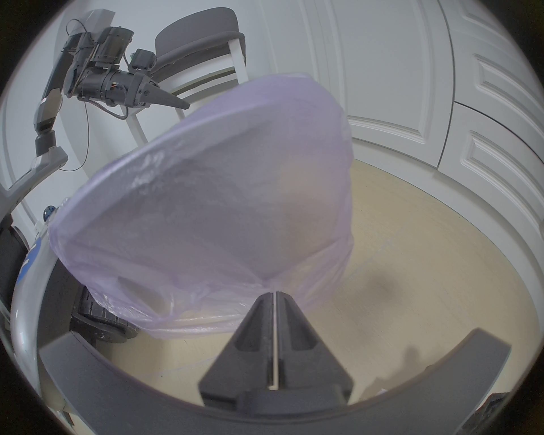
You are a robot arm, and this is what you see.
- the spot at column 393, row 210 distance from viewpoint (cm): 28.9
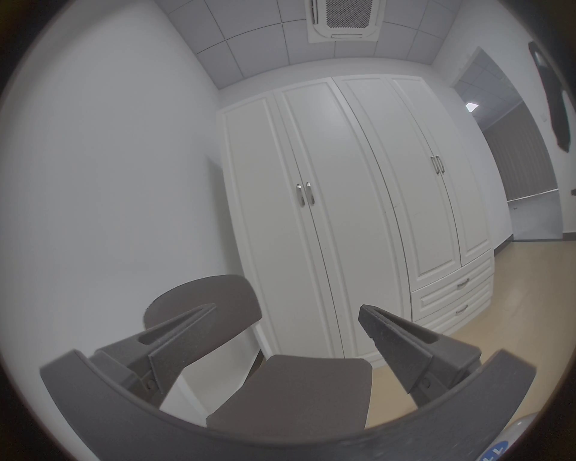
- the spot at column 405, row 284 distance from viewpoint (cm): 63.4
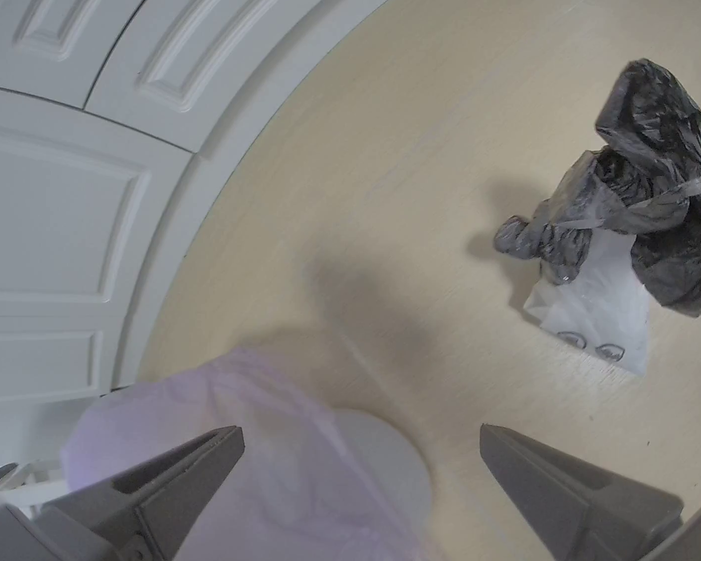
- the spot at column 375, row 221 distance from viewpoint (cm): 28.3
